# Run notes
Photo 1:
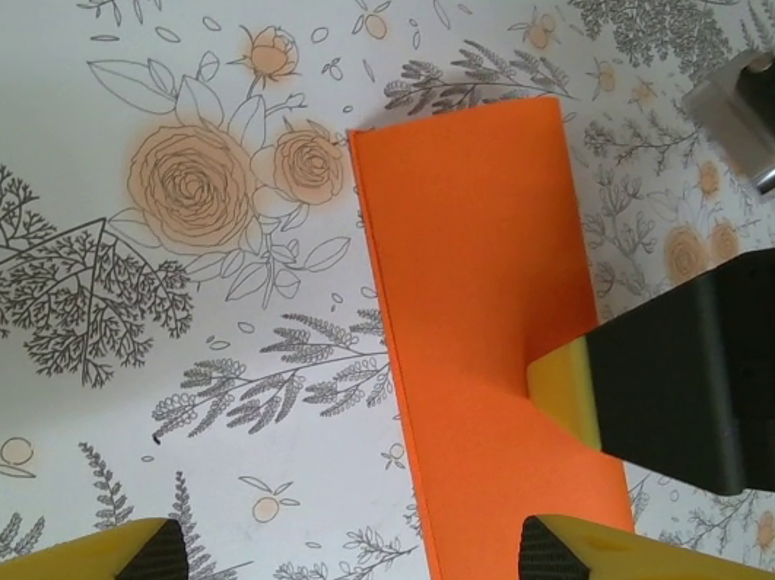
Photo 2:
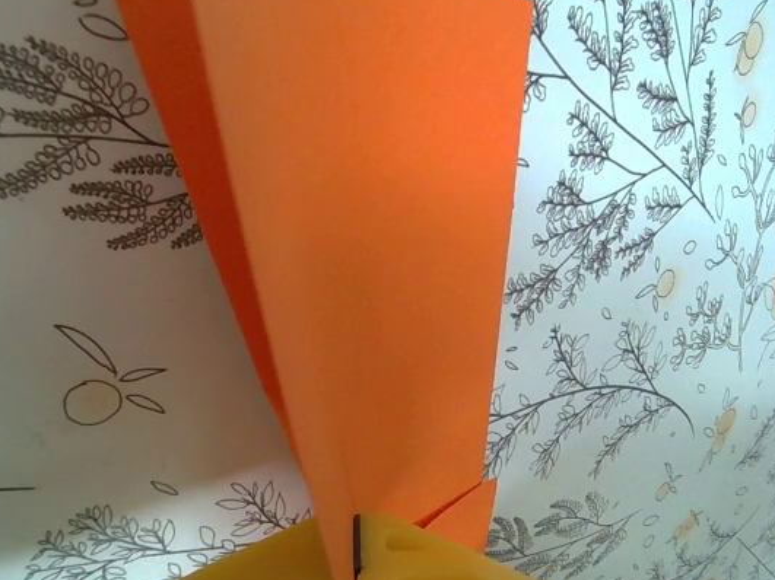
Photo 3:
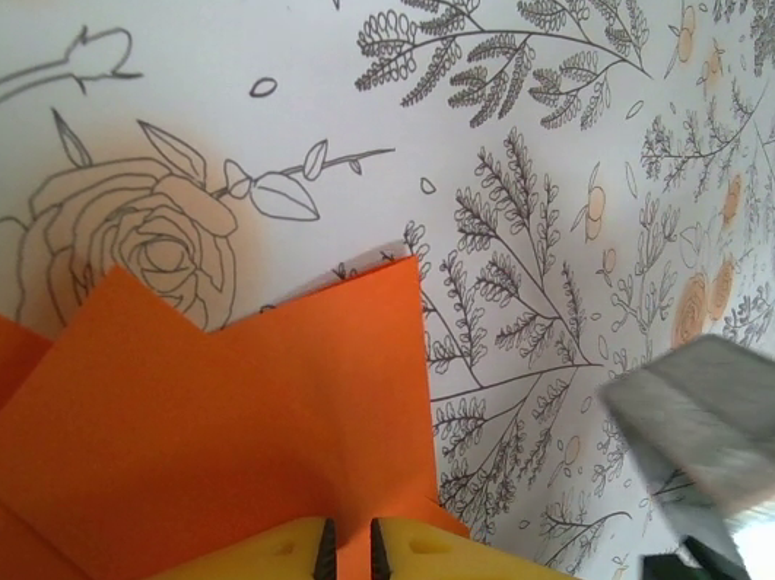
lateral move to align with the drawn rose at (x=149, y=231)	2.4 centimetres to the left
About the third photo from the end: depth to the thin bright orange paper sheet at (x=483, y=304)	20.8 centimetres
